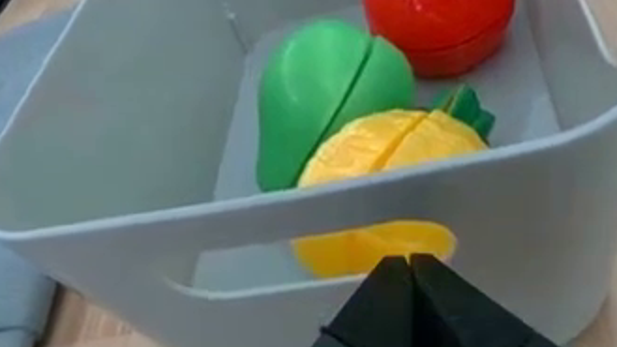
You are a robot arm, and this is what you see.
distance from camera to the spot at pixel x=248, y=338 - 5.5 inches
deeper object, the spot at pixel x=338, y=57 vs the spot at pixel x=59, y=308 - the spot at pixel x=59, y=308
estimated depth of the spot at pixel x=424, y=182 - 3.7 inches
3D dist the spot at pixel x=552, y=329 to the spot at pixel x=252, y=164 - 4.8 inches
